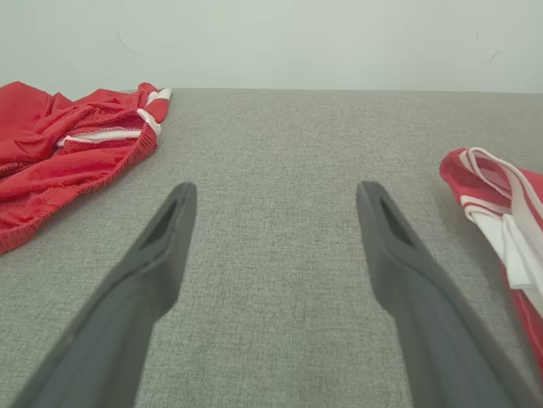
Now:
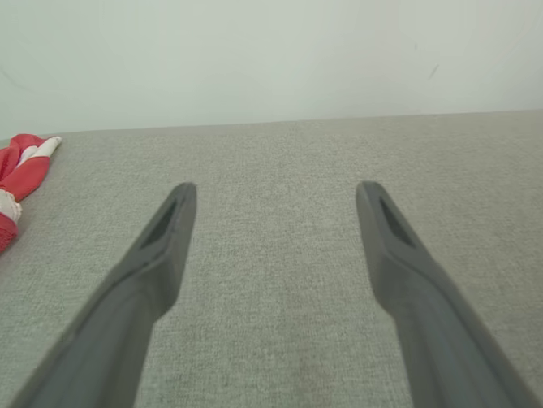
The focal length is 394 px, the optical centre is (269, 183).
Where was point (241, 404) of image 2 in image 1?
[329, 253]
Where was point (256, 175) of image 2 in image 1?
[336, 122]
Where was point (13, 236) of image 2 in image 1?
[155, 147]
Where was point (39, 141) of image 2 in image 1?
[157, 89]
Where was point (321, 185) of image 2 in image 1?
[390, 132]
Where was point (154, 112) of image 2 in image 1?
[239, 79]
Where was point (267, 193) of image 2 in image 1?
[345, 135]
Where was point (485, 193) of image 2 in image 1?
[530, 147]
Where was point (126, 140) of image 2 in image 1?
[225, 93]
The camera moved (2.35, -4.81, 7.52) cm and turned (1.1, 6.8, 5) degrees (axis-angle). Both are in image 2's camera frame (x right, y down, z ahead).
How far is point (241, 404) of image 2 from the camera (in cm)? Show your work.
Same point in image 1: (329, 253)
Lens distortion: small
With the camera's turn undone = (329, 253) rotated by (-1.1, -6.8, -5) degrees = (288, 257)
Parallax in y = 257 - 404 = -147 px
Pixels from centre = 257 - 183 = 74 px
Depth = (focal length * move down - pixels from centre * move ahead) / parallax = (394 * (-4.81) - 74 * 7.52) / (-147) = (-1895.14 - 556.48) / (-147) = -2451.62 / (-147) = 16.7 cm
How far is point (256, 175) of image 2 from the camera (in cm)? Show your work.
Same point in image 1: (336, 122)
Lens distortion: small
With the camera's turn undone = (336, 122) rotated by (-1.1, -6.8, -5) degrees = (283, 127)
Parallax in y = 127 - 175 = -48 px
Pixels from centre = 127 - 183 = -56 px
Depth = (focal length * move down - pixels from centre * move ahead) / parallax = (394 * (-4.81) - (-56) * 7.52) / (-48) = (-1895.14 - (-421.12)) / (-48) = -1474.02 / (-48) = 30.7 cm
